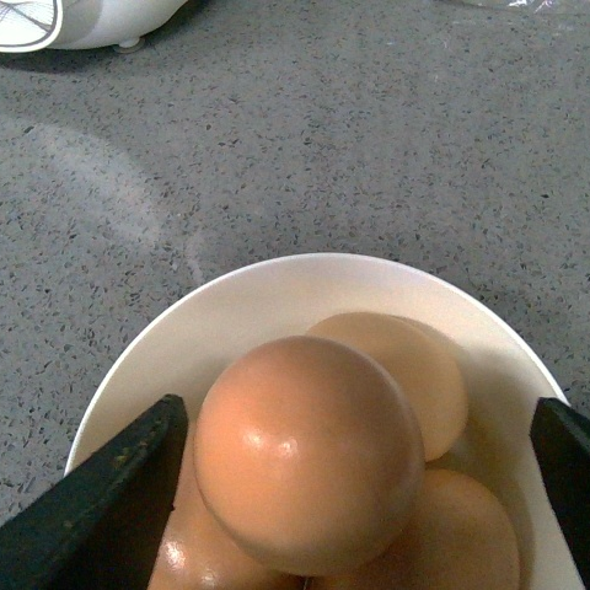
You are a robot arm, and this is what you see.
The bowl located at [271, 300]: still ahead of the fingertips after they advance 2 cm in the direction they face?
Yes.
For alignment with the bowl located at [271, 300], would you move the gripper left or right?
Left.
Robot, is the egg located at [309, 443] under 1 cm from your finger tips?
No.
